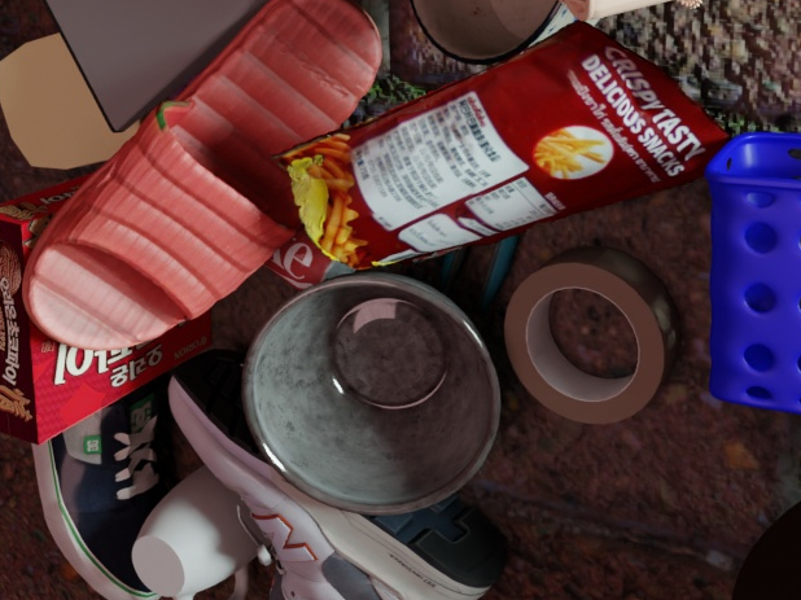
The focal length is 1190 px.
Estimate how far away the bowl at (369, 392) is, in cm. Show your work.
Opposite edges: (240, 389), (500, 389)
Physical size ≈ 15.0 cm
Apparent size = 500 - 240 = 260 px
Depth = focal length * physical size / apparent size = 1190 * 15.0 / 260 = 68.7 cm
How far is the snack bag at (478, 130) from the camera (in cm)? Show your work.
Opposite edges: (297, 214), (679, 86)
Physical size ≈ 20.3 cm
Apparent size = sqrt((679 - 297)^2 + (214 - 86)^2) = 403 px
Depth = focal length * physical size / apparent size = 1190 * 20.3 / 403 = 59.9 cm
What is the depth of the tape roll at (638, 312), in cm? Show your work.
Opposite edges: (590, 246), (590, 424)
Physical size ≈ 9.8 cm
Apparent size = 424 - 246 = 178 px
Depth = focal length * physical size / apparent size = 1190 * 9.8 / 178 = 65.5 cm
